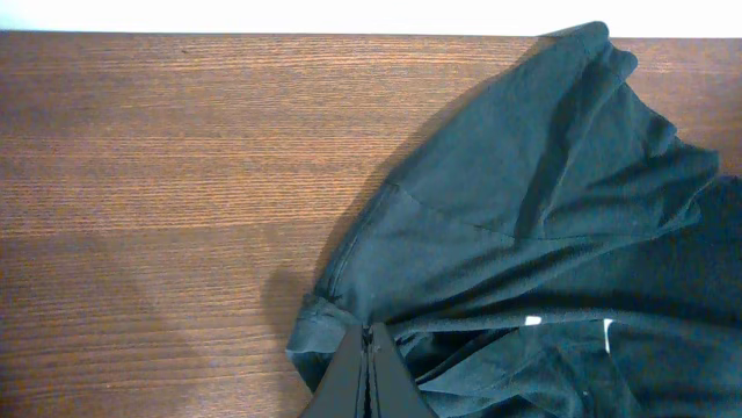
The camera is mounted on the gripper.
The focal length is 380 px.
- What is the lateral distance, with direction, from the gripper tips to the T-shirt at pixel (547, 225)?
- 13.7 cm right.
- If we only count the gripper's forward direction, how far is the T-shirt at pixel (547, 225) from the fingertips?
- 18.6 cm.
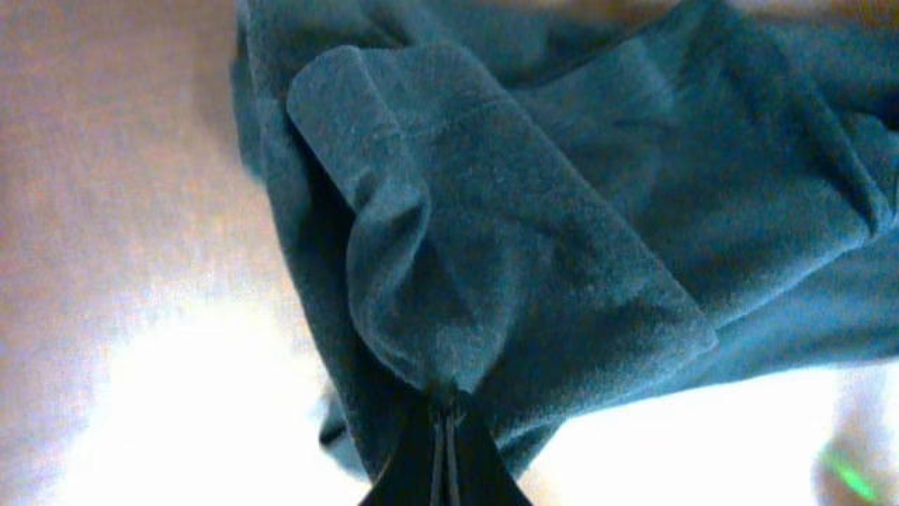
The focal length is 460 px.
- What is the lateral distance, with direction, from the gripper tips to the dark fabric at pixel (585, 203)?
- 5.6 cm right.
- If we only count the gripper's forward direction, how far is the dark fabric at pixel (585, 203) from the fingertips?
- 10.9 cm.
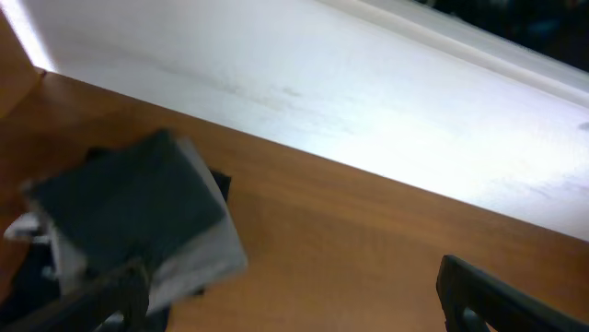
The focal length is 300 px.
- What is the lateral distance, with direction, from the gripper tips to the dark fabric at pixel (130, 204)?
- 24.7 cm left.
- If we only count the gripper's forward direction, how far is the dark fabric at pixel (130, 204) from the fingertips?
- 30.2 cm.
